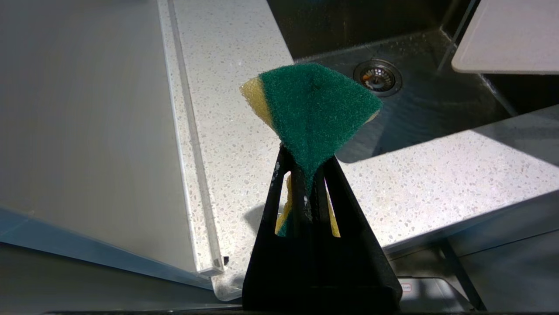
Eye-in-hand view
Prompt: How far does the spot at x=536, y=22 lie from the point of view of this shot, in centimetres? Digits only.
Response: 28.1

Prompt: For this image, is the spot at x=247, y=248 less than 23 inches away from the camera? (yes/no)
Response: yes

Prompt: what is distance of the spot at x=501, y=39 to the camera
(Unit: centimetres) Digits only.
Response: 28.9

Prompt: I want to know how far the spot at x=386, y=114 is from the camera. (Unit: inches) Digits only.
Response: 25.4

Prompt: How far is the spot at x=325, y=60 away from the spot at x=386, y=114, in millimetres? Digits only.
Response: 204

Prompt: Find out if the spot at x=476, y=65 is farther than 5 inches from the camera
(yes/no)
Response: yes

